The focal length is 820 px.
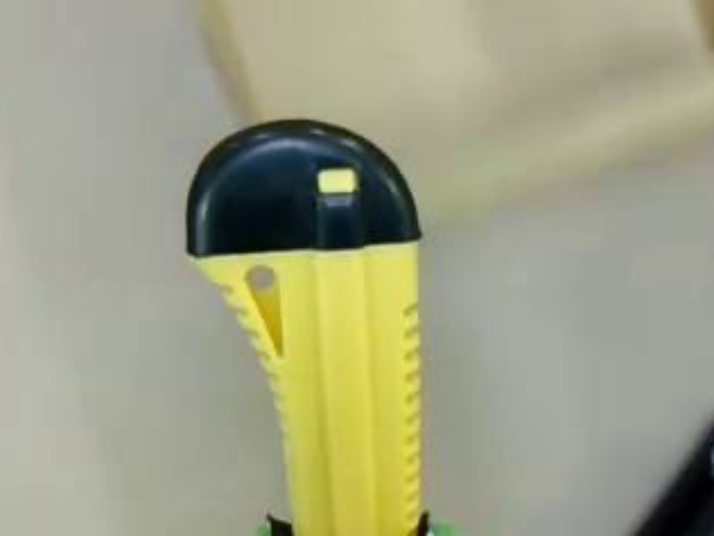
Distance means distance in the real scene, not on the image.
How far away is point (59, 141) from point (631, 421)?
24.9cm

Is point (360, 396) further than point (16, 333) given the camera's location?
No

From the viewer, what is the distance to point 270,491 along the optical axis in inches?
12.11

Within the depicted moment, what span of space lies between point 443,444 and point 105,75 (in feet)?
0.631

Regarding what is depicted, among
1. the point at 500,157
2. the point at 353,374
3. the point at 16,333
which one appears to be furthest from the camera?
the point at 16,333

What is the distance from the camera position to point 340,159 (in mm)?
132

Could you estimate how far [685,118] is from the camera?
0.217m

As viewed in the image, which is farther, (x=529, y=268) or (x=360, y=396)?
(x=529, y=268)

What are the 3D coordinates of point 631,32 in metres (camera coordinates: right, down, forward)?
(0.108, -0.094, 0.304)

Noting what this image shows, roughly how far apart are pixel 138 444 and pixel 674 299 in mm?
218

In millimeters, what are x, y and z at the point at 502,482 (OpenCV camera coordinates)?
(57, 83, 310)

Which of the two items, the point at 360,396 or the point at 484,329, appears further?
the point at 484,329

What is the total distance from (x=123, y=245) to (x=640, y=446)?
21.8cm

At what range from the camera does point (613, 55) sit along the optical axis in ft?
0.999

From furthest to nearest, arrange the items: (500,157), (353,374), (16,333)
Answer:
1. (16,333)
2. (500,157)
3. (353,374)

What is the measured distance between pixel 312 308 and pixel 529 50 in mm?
204

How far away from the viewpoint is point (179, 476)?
0.306 metres

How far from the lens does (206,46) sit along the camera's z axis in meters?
0.300

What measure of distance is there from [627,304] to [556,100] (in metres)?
0.083

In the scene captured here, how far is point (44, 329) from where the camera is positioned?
302 millimetres

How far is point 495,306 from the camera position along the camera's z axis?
307 mm

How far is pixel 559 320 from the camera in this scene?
0.308 meters

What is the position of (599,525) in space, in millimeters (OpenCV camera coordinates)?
(99, 103, 312)
